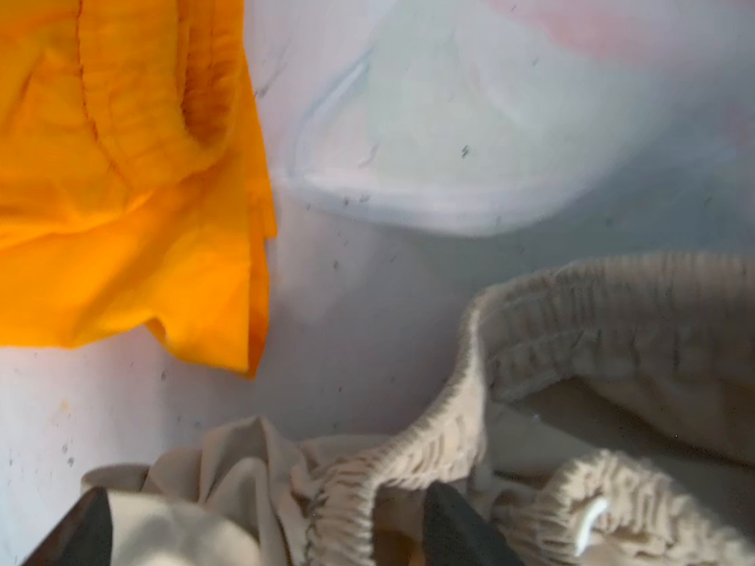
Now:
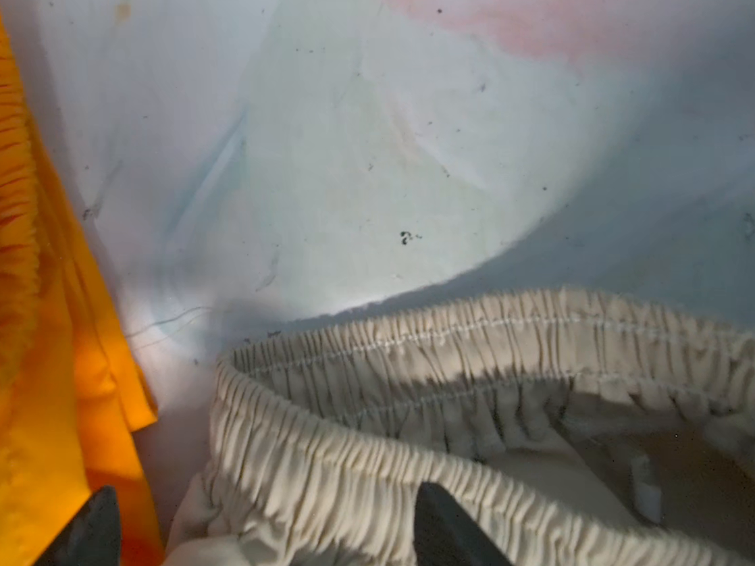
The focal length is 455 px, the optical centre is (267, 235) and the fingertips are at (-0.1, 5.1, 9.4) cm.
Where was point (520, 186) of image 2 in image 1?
[550, 133]
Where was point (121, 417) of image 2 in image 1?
[261, 225]
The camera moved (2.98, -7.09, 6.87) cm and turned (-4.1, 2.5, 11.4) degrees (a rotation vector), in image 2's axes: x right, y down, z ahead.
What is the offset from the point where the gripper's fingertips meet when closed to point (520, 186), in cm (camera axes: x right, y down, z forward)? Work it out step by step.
Match in image 1: (550, 133)
Lens distortion: small
Without the rotation = (550, 133) rotated by (4.1, -2.5, -11.4) degrees = (501, 49)
Parallax in y = 49 - 186 = -137 px
Pixels from centre = 49 - 235 = -186 px
Depth = (focal length * move down - pixels from centre * move ahead) / parallax = (455 * (-7.09) - (-186) * 6.87) / (-137) = (-3225.95 - (-1277.82)) / (-137) = -1948.13 / (-137) = 14.2 cm
Right of the camera = (x - centre x) * depth / focal length = (520 - 267) * 14.2 / 455 = 7.9 cm
Down from the camera = (y - centre y) * depth / focal length = (186 - 235) * 14.2 / 455 = -1.5 cm
Offset = (right, down, depth) - fingertips = (7.9, -1.5, 14.2) - (-0.1, 5.1, 9.4) = (8.0, -6.6, 4.8) cm
Is that point where the fingertips would close? no
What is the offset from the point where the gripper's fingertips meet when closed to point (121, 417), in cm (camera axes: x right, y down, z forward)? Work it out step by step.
Match in image 1: (261, 225)
Lens distortion: small
Without the rotation = (261, 225) rotated by (4.1, -2.5, -11.4) degrees = (236, 196)
Parallax in y = 196 - 417 = -221 px
Pixels from centre = 196 - 235 = -39 px
Depth = (focal length * move down - pixels from centre * move ahead) / parallax = (455 * (-7.09) - (-39) * 6.87) / (-221) = (-3225.95 - (-267.93)) / (-221) = -2958.02 / (-221) = 13.4 cm
Right of the camera ~ -4.3 cm
Down from the camera ~ 4.9 cm
Offset = (right, down, depth) - fingertips = (-4.3, 4.9, 13.4) - (-0.1, 5.1, 9.4) = (-4.2, -0.2, 4.0) cm
Is that point where the fingertips would close? no
